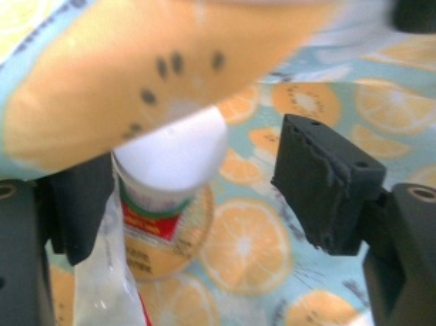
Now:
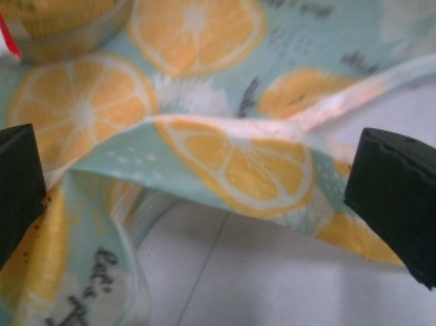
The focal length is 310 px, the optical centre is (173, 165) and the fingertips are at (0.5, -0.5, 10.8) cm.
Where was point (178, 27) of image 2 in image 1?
[232, 253]
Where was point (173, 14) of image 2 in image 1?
[229, 244]
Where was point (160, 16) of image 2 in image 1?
[220, 243]
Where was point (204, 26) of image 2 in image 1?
[250, 250]
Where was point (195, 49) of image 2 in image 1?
[244, 268]
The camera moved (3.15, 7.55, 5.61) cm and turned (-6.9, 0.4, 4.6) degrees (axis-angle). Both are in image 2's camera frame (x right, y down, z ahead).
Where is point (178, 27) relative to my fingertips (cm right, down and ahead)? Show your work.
Same point in image 1: (232, 253)
Lens distortion: small
Corrected for the turn = (232, 253) rotated by (6.9, -0.4, -4.6) degrees = (234, 209)
Shift in y = 209 - 27 = 182 px
Pixels from centre = 209 - 165 = 44 px
Depth = (focal length * move down - pixels from centre * move ahead) / shift = (310 * 7.55 - 44 * 5.61) / 182 = (2340.5 - 246.84) / 182 = 2093.66 / 182 = 11.5 cm
Right of the camera = (x - centre x) * depth / focal length = (178 - 173) * 11.5 / 310 = 0.2 cm
Down from the camera = (y - centre y) * depth / focal length = (27 - 165) * 11.5 / 310 = -5.1 cm
From the fingertips = (right, down, depth) - fingertips = (0.2, -5.1, 11.5) - (0.5, -0.5, 10.8) = (-0.3, -4.6, 0.7) cm
Would the fingertips close on that exact spot? no
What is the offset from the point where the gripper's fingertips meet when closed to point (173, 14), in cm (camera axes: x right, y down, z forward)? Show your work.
Same point in image 1: (229, 244)
Lens distortion: small
Corrected for the turn = (229, 244) rotated by (6.9, -0.4, -4.6) degrees = (230, 201)
Shift in y = 201 - 14 = 187 px
Pixels from centre = 201 - 165 = 36 px
Depth = (focal length * move down - pixels from centre * move ahead) / shift = (310 * 7.55 - 36 * 5.61) / 187 = (2340.5 - 201.96) / 187 = 2138.54 / 187 = 11.4 cm
Right of the camera = (x - centre x) * depth / focal length = (173 - 173) * 11.4 / 310 = 0.0 cm
Down from the camera = (y - centre y) * depth / focal length = (14 - 165) * 11.4 / 310 = -5.6 cm
From the fingertips = (right, down, depth) - fingertips = (0.0, -5.6, 11.4) - (0.5, -0.5, 10.8) = (-0.5, -5.1, 0.6) cm
Would the fingertips close on that exact spot? no
